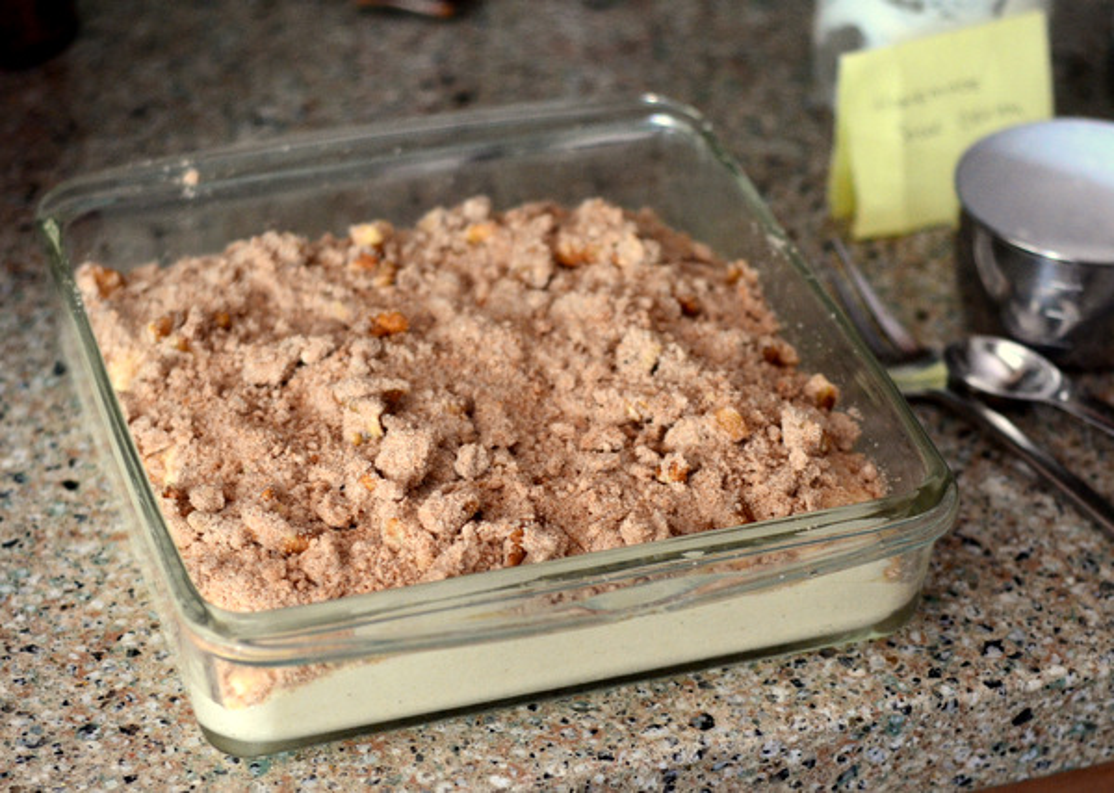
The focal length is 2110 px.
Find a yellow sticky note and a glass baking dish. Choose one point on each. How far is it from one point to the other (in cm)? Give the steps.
Yellow sticky note: pixel (929, 117), depth ≈ 70.3 cm
Glass baking dish: pixel (522, 602), depth ≈ 50.7 cm
Difference in the image plane ≈ 19.4 cm
Depth difference = 70.3 − 50.7 = 19.6 cm
Total distance = √(difference in the image plane² + depth difference²) = √(19.4² + 19.6²) = 27.6 cm
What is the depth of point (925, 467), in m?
0.547
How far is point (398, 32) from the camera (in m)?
0.833
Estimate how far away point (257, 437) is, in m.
0.553
